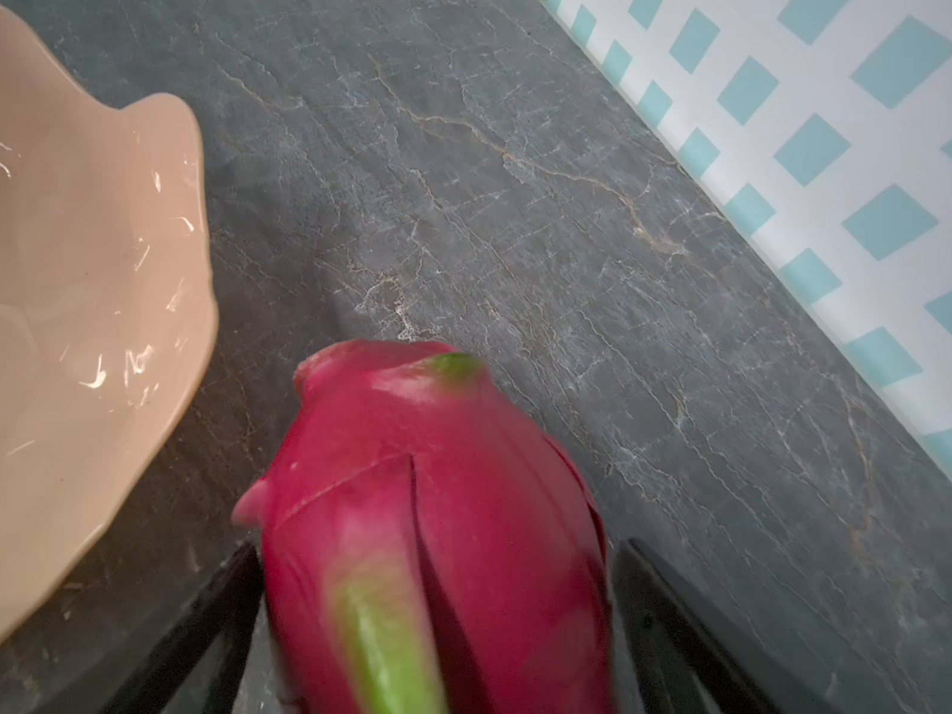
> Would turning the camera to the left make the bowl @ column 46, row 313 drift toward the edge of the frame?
no
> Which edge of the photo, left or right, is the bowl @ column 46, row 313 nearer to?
left
